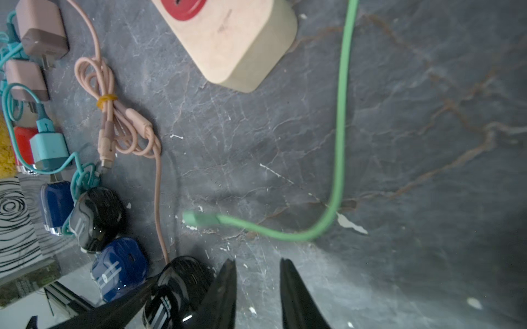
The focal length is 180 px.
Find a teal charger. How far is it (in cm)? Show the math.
Pixel: (50, 152)
Edges: (41, 104), (53, 170)
Apparent span = sqrt((53 - 41)^2 + (170 - 104)^2) = 67 px
Physical span ≈ 8.5 cm
Distance from the camera = focal length * physical span / apparent span = 180 * 8.5 / 67 = 22.8 cm
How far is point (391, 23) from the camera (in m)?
0.076
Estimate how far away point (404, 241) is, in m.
0.088
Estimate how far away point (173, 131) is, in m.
0.150
